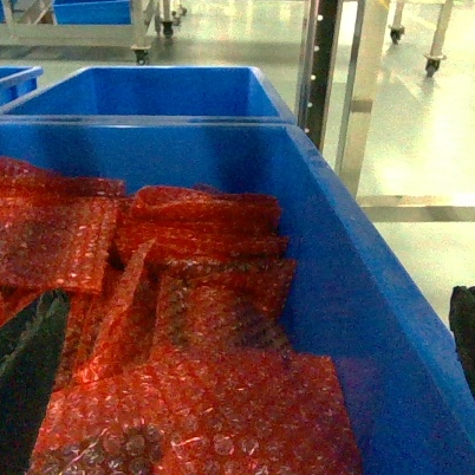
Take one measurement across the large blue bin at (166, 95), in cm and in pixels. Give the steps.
Actual size ≈ 34.9 cm
Opposite edges: (26, 95), (278, 95)
Size in pixels = 278 - 26 = 252 px
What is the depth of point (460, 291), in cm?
9.8
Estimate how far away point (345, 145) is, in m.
0.797
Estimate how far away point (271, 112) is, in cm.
62.9
